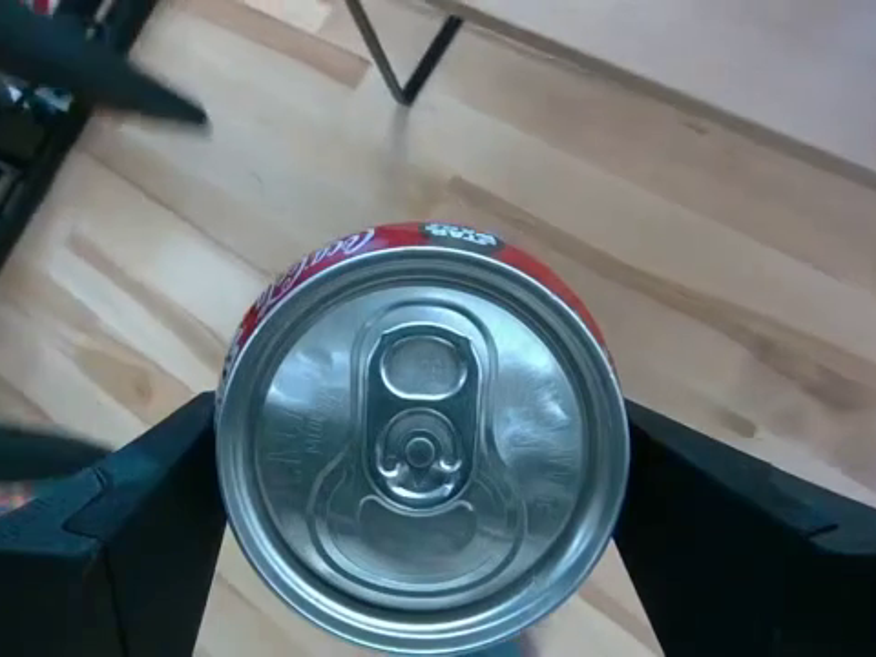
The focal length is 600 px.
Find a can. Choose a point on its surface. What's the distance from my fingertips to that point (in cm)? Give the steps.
Where the fingertips would meet: at (430, 428), depth ~ 10.9 cm
Can: at (424, 431), depth ~ 7.9 cm
Forward = object depth - fingertip depth = 7.9 - 10.9 = -3.0 cm
Right of the fingertips ~ -0.4 cm
Down from the fingertips ~ -0.5 cm
Distance = sqrt(forward**2 + right**2 + down**2) = sqrt((-3.0)**2 + (-0.4)**2 + (-0.5)**2) = 3.1 cm
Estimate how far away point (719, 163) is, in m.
0.339
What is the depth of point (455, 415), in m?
0.079
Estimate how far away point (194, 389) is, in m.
0.425
